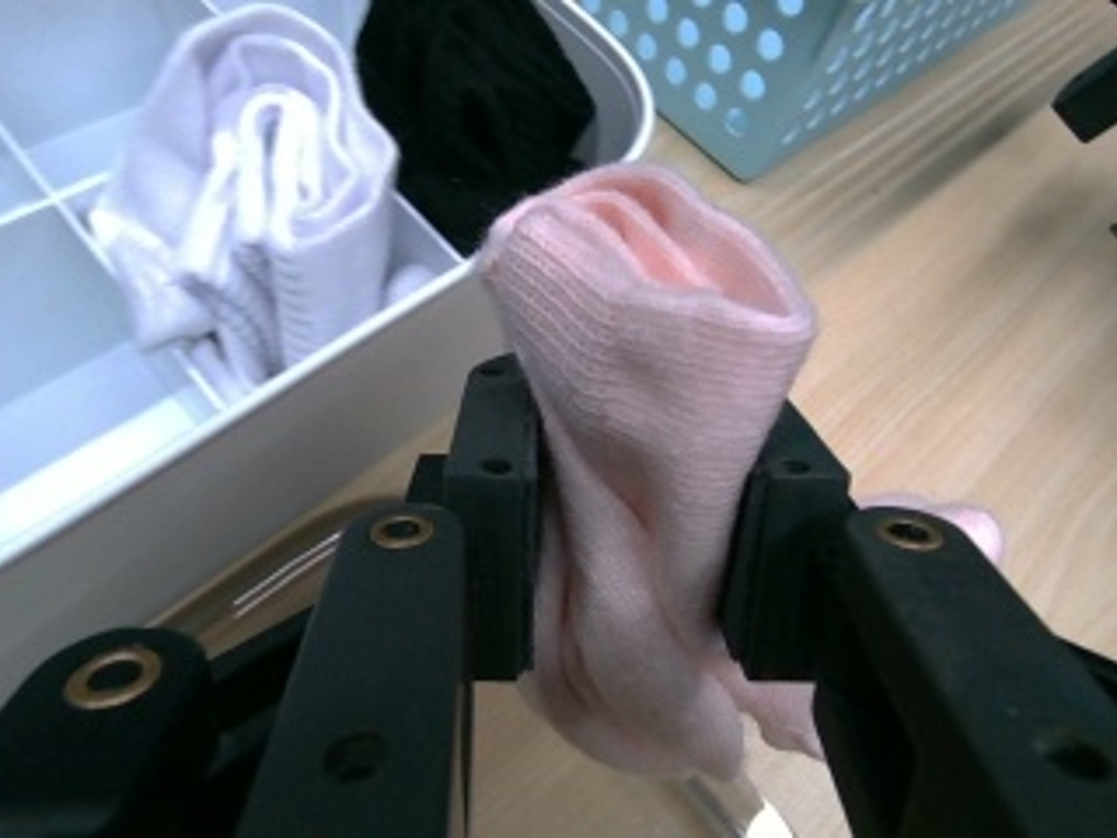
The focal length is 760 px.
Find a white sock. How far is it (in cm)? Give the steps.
Location: (256, 193)
Edges: (111, 267), (378, 128)
Span in the image = √((378 − 111)² + (267 − 128)²) = 301 px
True span ≈ 6.3 cm
Distance from the camera = focal length × true span / span in the image = 760 × 6.3 / 301 = 15.9 cm
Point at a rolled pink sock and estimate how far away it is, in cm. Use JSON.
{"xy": [644, 399], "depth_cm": 8.0}
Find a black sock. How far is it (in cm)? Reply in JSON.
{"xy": [465, 92], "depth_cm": 16.4}
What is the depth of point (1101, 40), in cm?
38.1
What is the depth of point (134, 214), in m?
0.167
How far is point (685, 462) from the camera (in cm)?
8.1
